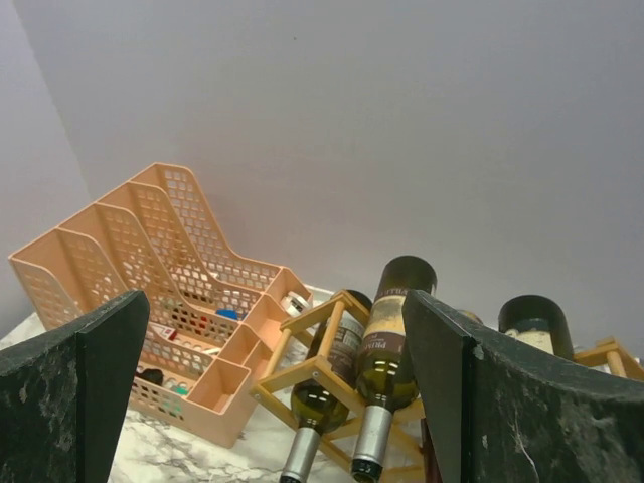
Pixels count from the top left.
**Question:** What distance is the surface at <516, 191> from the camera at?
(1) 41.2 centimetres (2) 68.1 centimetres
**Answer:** 2

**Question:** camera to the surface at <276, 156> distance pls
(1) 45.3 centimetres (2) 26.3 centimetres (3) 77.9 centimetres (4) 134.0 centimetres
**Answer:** 3

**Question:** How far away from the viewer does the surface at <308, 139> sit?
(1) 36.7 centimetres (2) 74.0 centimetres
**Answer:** 2

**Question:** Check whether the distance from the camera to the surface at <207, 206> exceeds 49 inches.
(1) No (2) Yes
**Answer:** 1

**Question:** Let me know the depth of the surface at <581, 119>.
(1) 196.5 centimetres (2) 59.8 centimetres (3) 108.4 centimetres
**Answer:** 2

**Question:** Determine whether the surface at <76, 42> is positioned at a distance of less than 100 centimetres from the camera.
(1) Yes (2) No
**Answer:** 1

